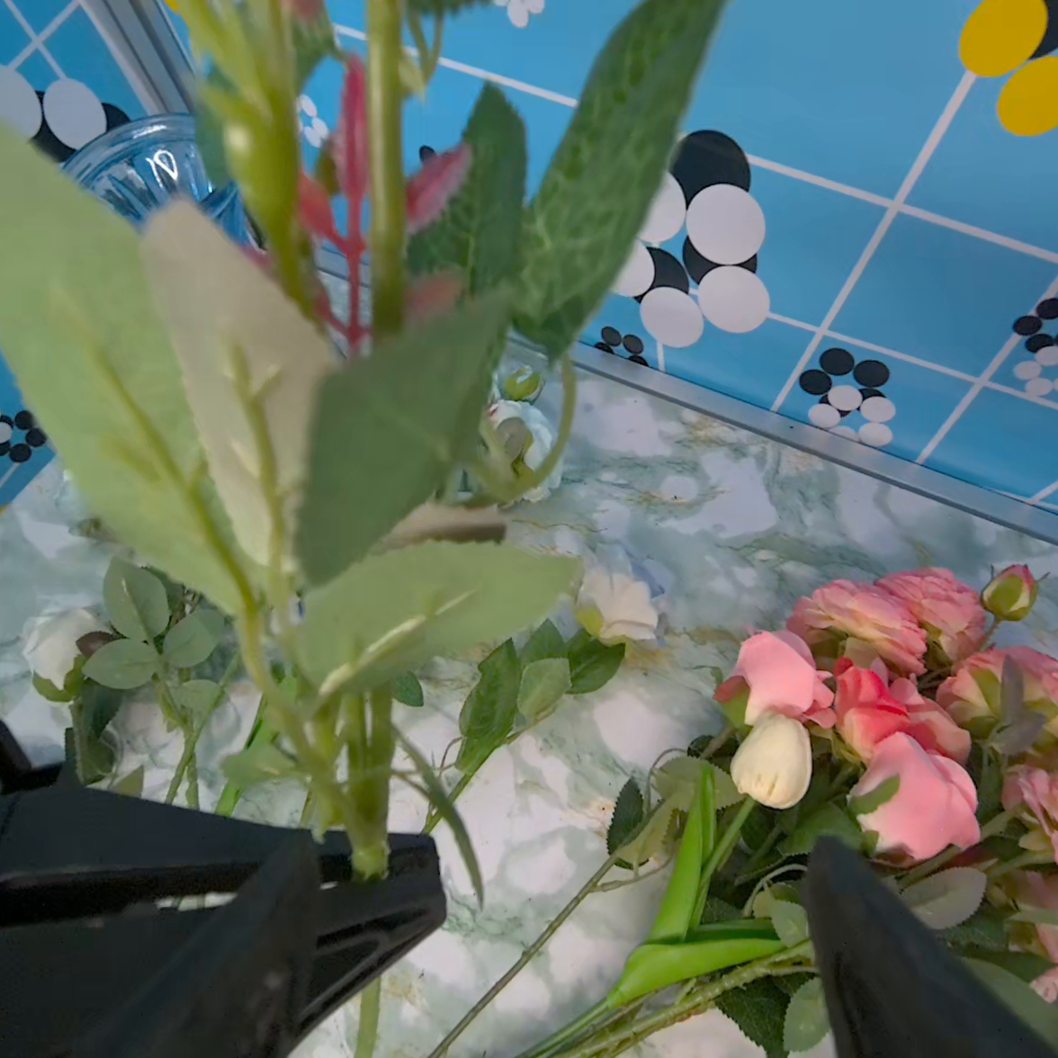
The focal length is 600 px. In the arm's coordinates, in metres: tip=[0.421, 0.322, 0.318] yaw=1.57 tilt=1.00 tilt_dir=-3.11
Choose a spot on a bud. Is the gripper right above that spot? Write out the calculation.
Bud: at (773, 758)
Where the gripper would land: (566, 900)
Error right in the image ≈ 0.107 m
Error up in the image ≈ 0.059 m
Image right, in the arm's axes = (cos(yaw), sin(yaw)) = (cos(1.57), sin(1.57)) = (0.001, 1.000)
Image up, in the arm's axes = (-sin(yaw), cos(yaw)) = (-1.000, 0.001)
Move = error right × image right + error up × image up = 0.107 × (0.001, 1.000) + 0.059 × (-1.000, 0.001) = (-0.059, 0.107) m
Goal = tip + move = (0.421, 0.322) + (-0.059, 0.107) = (0.362, 0.429) m
Length of the move = √((-0.059)² + 0.107²) = 0.122 m
Lined up (within 0.02 m)? 0.122 ≥ 0.02, so no
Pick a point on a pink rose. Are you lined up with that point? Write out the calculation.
Pink rose: at (922, 819)
Where the gripper would land: (566, 900)
Error right in the image ≈ 0.167 m
Error up in the image ≈ 0.032 m
Image right, in the arm's axes = (cos(yaw), sin(yaw)) = (cos(1.57), sin(1.57)) = (0.001, 1.000)
Image up, in the arm's axes = (-sin(yaw), cos(yaw)) = (-1.000, 0.001)
Move = error right × image right + error up × image up = 0.167 × (0.001, 1.000) + 0.032 × (-1.000, 0.001) = (-0.032, 0.167) m
Goal = tip + move = (0.421, 0.322) + (-0.032, 0.167) = (0.389, 0.489) m
Length of the move = √((-0.032)² + 0.167²) = 0.170 m
Lined up (within 0.02 m)? 0.170 ≥ 0.02, so no
